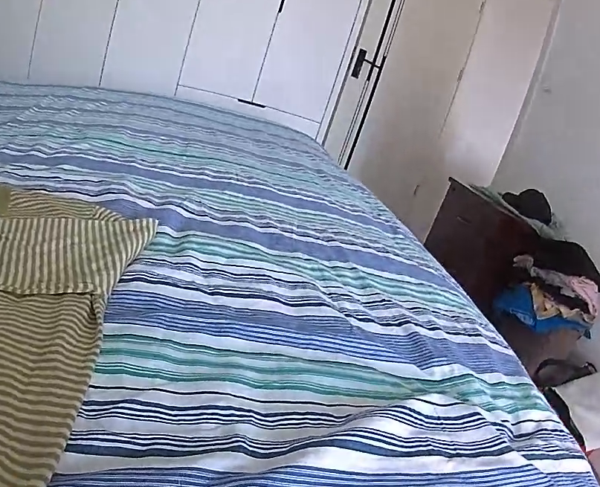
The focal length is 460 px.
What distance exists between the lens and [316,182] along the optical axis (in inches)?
40.36

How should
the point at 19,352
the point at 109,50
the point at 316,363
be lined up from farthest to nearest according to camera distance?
the point at 109,50, the point at 316,363, the point at 19,352

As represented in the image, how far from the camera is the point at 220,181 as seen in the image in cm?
79.5

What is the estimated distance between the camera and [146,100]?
4.691 feet

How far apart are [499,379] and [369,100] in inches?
103.06

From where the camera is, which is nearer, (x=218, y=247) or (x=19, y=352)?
(x=19, y=352)

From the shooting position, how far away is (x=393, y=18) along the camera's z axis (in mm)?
2671

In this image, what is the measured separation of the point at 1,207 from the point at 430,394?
1.680 feet

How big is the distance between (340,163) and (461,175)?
2.648 feet

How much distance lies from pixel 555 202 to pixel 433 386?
1932 mm

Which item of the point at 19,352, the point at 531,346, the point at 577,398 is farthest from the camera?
the point at 531,346

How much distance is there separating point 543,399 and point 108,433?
50.5 cm

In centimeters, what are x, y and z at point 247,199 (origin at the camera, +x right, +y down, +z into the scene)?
(-8.2, -7.2, 74.7)

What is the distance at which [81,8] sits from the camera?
195.4 centimetres

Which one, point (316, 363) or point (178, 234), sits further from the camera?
point (178, 234)

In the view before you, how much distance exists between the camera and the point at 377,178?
3.08 m

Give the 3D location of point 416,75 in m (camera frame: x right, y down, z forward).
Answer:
(0.817, -1.152, 2.888)

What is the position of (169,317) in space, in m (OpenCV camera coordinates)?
(-0.110, 0.062, 0.370)

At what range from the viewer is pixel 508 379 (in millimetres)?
496

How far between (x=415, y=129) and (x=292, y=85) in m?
1.03

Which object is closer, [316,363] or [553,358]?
[316,363]

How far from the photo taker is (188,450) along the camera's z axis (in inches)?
9.60

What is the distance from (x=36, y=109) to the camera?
1.03 meters
